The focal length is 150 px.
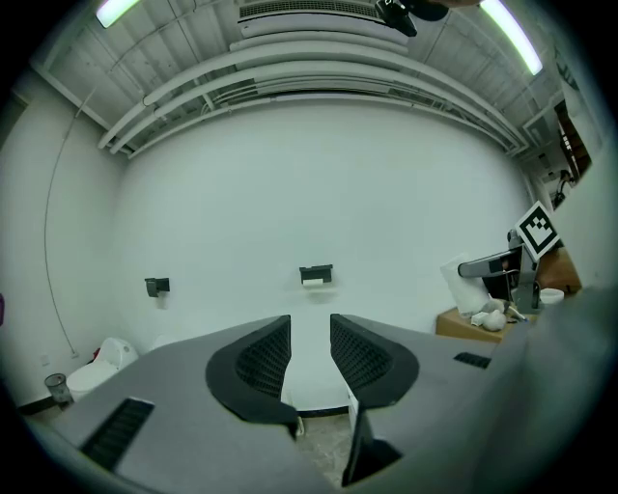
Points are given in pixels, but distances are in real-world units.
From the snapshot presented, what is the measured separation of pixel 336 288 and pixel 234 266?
63.6cm

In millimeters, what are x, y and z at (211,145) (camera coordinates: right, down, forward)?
(-843, -866, 968)

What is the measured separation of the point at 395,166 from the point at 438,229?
1.886 ft

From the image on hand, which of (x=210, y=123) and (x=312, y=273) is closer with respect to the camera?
(x=312, y=273)

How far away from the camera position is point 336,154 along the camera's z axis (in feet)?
3.076

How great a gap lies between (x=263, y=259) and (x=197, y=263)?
1.593 feet

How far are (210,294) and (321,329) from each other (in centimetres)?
74.1

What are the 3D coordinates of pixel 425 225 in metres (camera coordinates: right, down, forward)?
(0.824, -0.142, 0.872)

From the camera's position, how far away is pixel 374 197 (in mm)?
892

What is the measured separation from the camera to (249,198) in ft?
2.932

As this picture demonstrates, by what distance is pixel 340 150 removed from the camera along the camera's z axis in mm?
943

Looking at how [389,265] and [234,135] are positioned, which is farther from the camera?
[234,135]

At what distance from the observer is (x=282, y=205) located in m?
0.884

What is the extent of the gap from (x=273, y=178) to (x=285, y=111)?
2.461 ft

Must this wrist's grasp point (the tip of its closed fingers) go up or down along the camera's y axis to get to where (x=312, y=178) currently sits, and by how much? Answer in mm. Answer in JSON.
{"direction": "up", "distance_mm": 491}

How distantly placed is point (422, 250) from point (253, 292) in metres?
1.138

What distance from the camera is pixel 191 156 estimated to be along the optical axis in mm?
958

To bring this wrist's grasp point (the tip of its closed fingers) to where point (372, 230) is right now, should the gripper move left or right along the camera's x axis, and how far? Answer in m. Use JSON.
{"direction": "right", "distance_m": 0.383}

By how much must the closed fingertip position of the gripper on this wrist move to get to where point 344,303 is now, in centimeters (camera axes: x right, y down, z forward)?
(19.6, 29.3, 70.3)

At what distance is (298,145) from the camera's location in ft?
3.119

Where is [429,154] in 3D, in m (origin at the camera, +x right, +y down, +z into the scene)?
(1.074, -0.814, 0.960)

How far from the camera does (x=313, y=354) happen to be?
0.770 metres

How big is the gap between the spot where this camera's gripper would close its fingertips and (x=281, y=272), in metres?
0.752

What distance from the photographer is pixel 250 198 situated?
2.932ft
